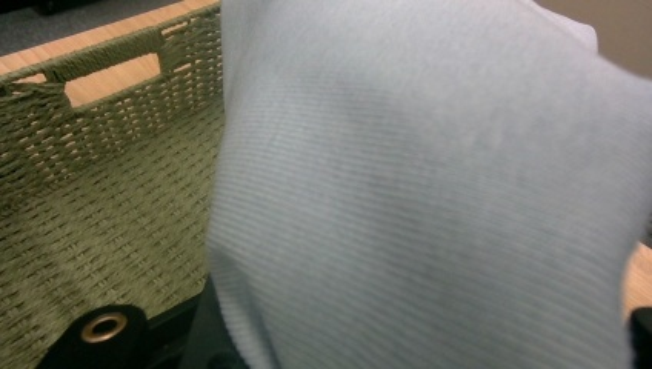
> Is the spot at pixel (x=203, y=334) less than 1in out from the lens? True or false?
False.
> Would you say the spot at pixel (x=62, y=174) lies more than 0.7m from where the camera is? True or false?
False.
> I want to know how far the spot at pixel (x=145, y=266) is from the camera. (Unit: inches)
10.8in, roughly.
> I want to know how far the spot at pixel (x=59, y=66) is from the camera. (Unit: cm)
It's 23.4cm away.
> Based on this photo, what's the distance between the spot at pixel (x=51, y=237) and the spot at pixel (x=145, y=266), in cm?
Around 8.1cm, point to point.
